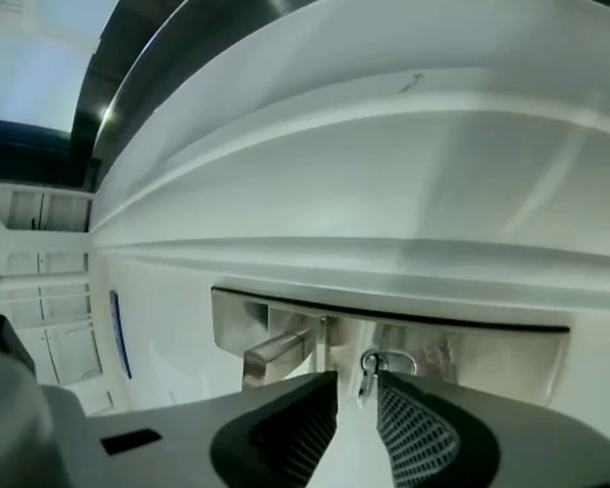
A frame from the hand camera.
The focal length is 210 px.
Compared to pixel (543,257), how much farther from the lens is the spot at pixel (278,353)?
About 80 millimeters
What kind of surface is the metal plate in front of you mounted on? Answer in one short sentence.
It is mounted on a white door-like panel with raised molding.
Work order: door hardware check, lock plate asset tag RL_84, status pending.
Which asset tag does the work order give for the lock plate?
RL_84
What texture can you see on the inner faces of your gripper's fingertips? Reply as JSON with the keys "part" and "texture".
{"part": "gripper fingertips", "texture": "ridged, grid-like"}
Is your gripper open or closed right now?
Partly open
So how far is the spot at pixel (278,353) from the plate at pixel (500,345)?
About 149 millimeters
